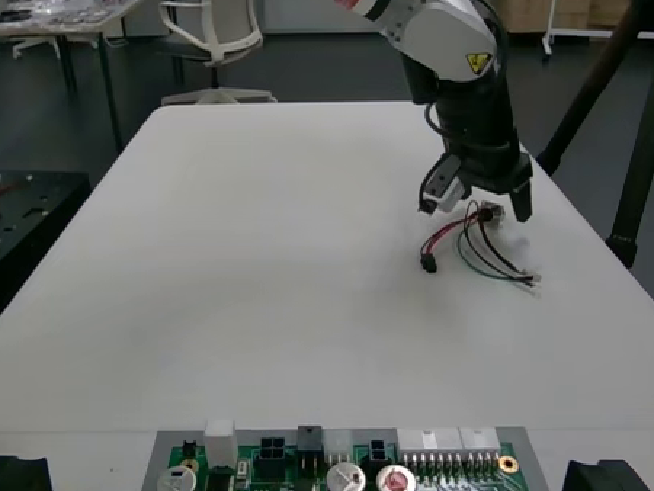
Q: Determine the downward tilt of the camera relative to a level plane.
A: approximately 31°
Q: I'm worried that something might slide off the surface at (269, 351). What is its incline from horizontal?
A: approximately 0°
